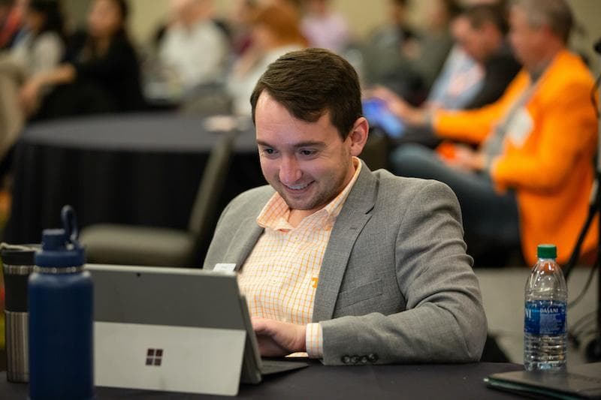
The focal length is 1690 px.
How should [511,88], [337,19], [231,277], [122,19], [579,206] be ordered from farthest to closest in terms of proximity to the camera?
[337,19], [122,19], [511,88], [579,206], [231,277]

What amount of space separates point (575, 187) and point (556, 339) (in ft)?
14.8

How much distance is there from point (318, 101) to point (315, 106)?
0.04ft

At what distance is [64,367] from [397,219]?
1.02 meters

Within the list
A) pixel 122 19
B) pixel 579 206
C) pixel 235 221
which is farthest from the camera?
pixel 122 19

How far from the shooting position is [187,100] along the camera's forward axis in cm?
1411

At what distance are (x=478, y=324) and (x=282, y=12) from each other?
7637mm

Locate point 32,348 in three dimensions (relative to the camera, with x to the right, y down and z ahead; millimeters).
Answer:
(-375, 208, 2371)

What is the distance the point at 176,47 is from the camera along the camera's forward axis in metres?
16.3

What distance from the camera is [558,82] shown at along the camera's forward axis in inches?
284

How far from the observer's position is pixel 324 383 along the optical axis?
2.69 meters

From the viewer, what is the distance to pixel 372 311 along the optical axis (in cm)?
317

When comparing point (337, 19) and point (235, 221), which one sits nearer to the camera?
point (235, 221)

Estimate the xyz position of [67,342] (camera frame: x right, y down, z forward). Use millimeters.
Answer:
(-320, 196, 2330)

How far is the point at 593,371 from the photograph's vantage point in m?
2.68

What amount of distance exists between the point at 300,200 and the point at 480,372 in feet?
2.09

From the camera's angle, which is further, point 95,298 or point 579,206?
point 579,206

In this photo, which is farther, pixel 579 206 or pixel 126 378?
pixel 579 206

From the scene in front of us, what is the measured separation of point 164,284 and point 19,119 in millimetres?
10886

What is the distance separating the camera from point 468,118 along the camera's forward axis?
9245 millimetres

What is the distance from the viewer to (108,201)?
8.15 metres

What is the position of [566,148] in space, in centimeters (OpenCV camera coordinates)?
(112, -22, 710)

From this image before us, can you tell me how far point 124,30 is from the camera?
1267cm
